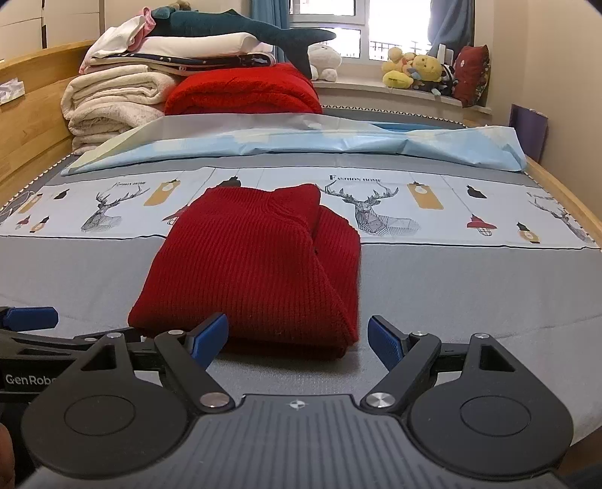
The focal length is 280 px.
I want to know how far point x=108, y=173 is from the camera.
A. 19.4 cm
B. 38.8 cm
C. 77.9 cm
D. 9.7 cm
C
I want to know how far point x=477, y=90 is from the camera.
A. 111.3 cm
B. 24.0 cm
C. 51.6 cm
A
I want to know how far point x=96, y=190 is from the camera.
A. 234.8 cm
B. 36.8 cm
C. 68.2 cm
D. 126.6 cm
C
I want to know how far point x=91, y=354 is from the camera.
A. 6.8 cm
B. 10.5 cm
A
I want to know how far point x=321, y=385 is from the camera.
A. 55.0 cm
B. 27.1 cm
B
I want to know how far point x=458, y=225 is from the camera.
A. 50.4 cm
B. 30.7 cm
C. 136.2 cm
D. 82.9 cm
A
